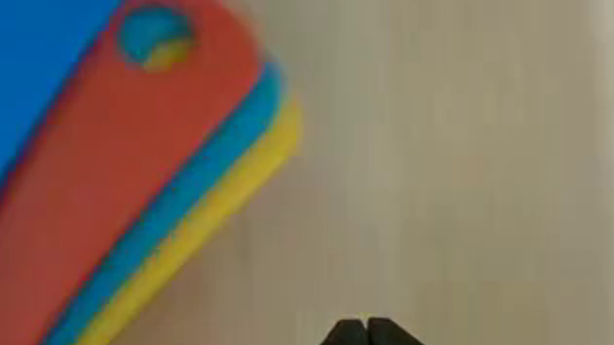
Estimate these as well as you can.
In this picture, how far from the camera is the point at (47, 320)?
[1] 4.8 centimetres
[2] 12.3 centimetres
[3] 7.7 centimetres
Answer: 3
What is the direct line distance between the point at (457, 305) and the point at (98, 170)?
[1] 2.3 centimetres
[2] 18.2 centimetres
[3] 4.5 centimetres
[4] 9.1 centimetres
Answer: 4
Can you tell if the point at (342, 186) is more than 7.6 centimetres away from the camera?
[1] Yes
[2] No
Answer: 1
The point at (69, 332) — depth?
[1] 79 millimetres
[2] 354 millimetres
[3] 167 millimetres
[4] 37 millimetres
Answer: 1
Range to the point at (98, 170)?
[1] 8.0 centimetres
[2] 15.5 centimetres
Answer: 1
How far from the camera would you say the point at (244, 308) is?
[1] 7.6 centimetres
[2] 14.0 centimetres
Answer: 2
